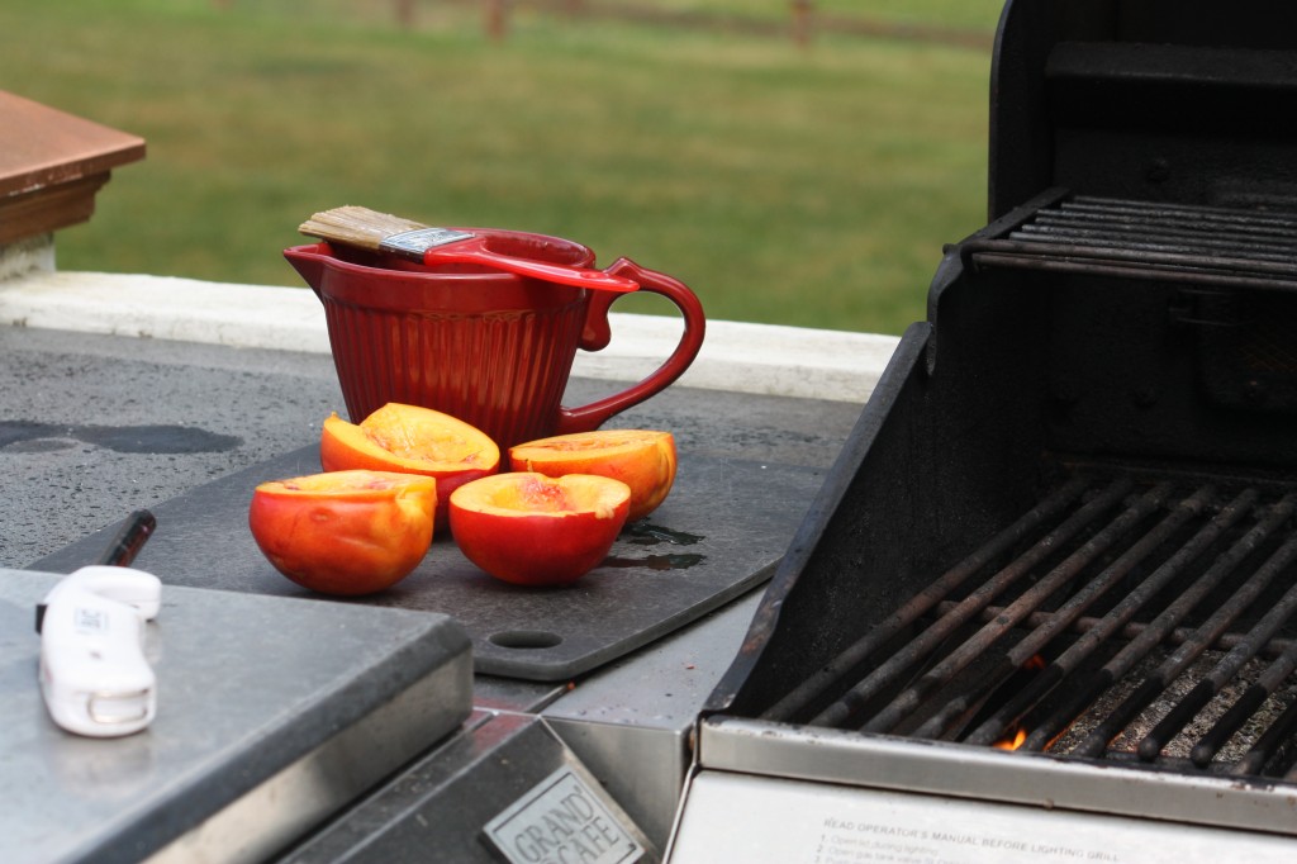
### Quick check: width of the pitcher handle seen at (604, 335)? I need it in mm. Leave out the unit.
51

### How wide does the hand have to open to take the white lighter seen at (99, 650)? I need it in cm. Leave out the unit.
3

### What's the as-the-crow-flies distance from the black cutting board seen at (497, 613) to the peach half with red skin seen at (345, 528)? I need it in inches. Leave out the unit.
3

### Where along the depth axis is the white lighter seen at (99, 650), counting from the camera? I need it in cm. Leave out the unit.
93

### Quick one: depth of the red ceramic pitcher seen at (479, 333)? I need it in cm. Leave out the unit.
120

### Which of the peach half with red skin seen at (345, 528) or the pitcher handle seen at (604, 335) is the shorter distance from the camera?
peach half with red skin

